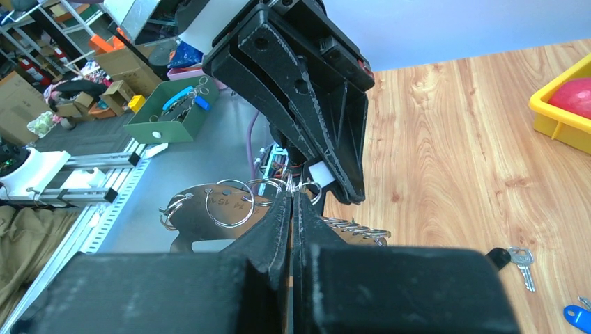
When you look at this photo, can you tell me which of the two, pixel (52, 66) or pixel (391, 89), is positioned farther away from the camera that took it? pixel (52, 66)
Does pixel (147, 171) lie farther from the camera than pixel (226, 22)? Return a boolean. true
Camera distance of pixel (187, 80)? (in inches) approx. 33.1 inches
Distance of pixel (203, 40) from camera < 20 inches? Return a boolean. true
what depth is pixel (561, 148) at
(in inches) approx. 17.3 inches
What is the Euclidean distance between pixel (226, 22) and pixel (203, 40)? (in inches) approx. 0.7 inches
